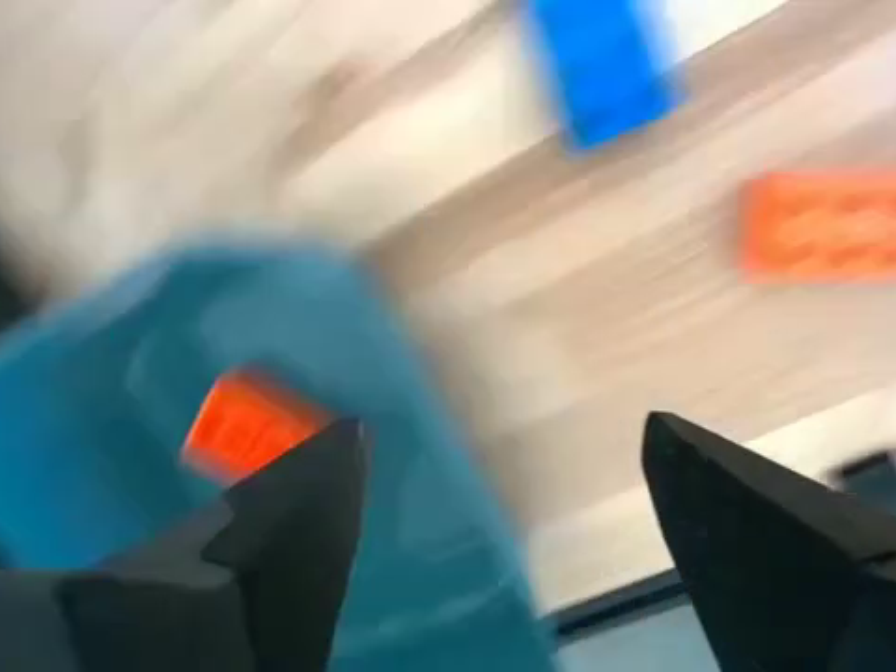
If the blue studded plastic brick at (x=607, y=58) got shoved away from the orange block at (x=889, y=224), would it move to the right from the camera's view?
no
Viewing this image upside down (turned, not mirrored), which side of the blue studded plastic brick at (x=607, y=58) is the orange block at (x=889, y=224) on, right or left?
left
